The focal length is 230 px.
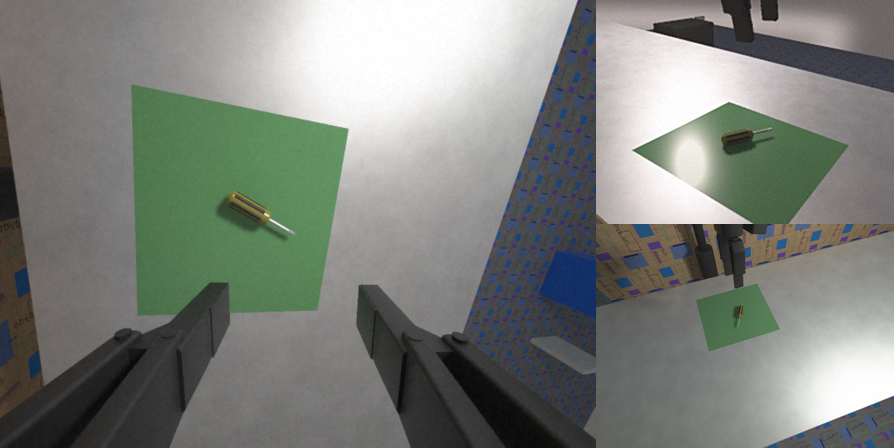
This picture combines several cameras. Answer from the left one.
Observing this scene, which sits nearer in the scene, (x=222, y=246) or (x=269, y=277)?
(x=222, y=246)

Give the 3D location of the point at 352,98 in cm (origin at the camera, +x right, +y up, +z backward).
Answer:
(7.0, 16.1, -29.2)

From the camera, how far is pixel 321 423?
0.429 metres

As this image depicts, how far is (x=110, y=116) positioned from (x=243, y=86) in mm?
142

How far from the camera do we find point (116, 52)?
0.226m

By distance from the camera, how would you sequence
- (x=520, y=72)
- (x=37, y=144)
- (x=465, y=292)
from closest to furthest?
(x=37, y=144), (x=520, y=72), (x=465, y=292)

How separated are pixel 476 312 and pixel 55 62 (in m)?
2.513

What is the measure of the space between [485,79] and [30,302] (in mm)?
1047

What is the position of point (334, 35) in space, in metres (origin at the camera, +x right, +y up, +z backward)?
(0.043, 0.222, -0.269)

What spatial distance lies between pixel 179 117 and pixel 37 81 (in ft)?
0.406

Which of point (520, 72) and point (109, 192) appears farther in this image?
point (520, 72)

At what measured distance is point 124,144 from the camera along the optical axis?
24.6 centimetres

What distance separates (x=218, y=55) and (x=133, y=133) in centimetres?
12.4

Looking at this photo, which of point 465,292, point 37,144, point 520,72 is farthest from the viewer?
point 465,292

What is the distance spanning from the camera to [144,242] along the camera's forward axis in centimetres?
27.6

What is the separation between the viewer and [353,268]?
1.175 feet

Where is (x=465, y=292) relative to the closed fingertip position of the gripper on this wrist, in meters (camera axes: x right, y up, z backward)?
(0.321, -0.087, -0.311)

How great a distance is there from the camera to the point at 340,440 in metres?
0.454

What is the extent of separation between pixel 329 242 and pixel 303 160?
12.2 centimetres

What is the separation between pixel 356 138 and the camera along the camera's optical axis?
0.306 metres

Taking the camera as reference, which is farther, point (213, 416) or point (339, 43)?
point (213, 416)

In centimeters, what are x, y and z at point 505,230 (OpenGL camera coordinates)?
(156.3, -5.2, -170.7)

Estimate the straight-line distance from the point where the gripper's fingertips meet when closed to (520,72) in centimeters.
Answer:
48.3

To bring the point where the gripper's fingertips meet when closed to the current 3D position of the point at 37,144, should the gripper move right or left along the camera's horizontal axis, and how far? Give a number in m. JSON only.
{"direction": "left", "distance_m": 0.260}

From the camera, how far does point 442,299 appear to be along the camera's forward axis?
42.4cm

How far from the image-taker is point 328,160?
0.999ft

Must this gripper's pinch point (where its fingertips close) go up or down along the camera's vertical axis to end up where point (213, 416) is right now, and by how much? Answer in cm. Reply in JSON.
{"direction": "down", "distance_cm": 26.6}
